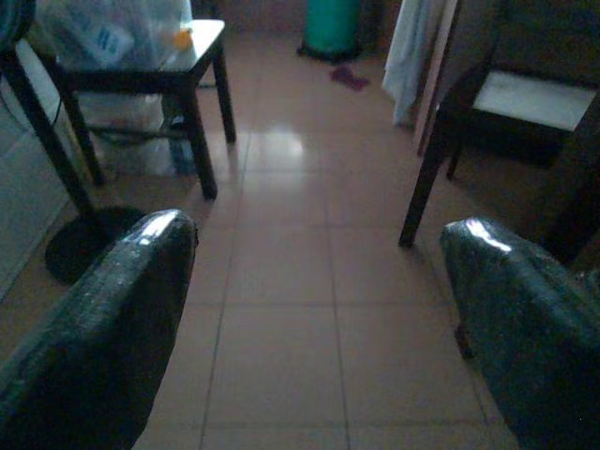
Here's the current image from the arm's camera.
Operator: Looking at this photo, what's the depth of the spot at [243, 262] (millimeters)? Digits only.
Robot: 1024
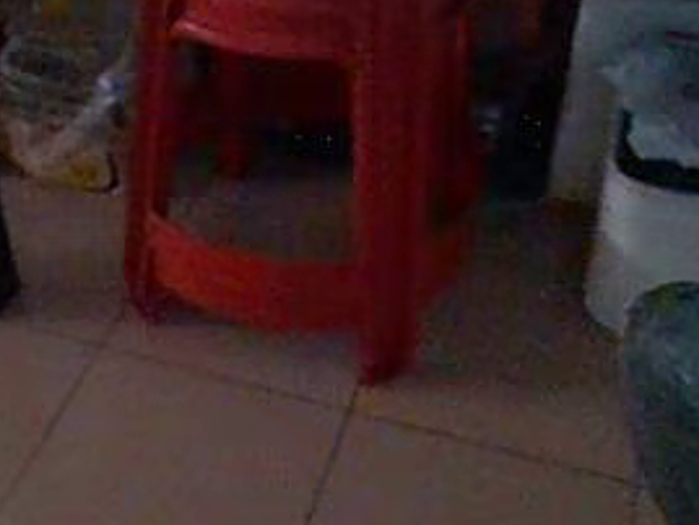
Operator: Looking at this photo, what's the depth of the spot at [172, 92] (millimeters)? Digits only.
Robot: 991
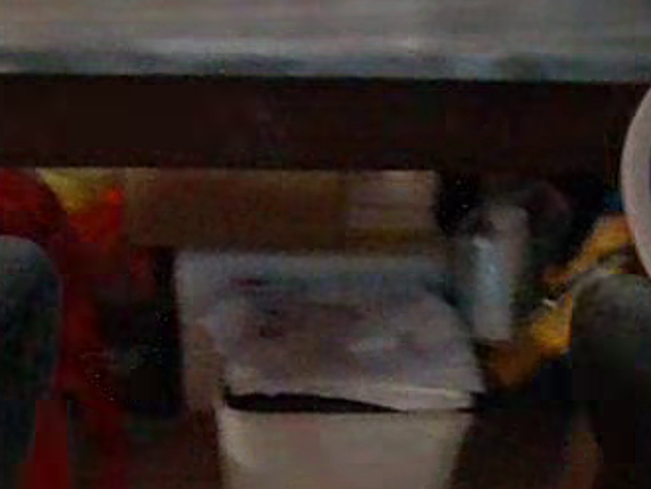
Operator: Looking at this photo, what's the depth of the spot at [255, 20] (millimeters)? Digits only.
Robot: 559
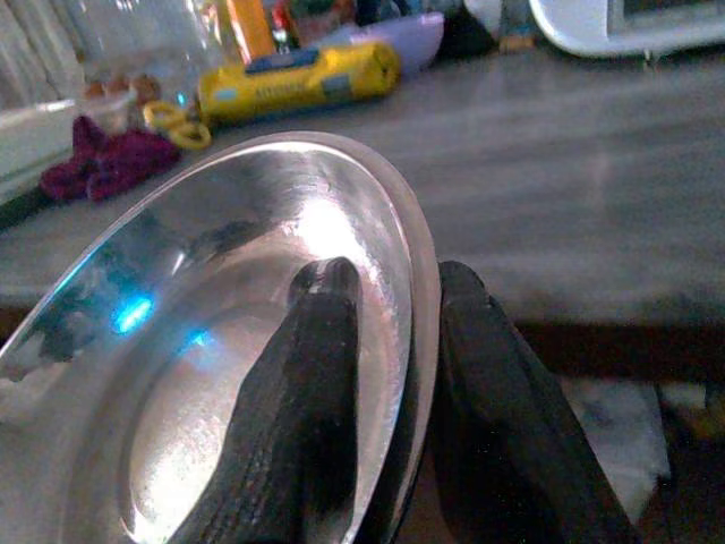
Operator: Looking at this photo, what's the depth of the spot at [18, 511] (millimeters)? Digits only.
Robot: 141
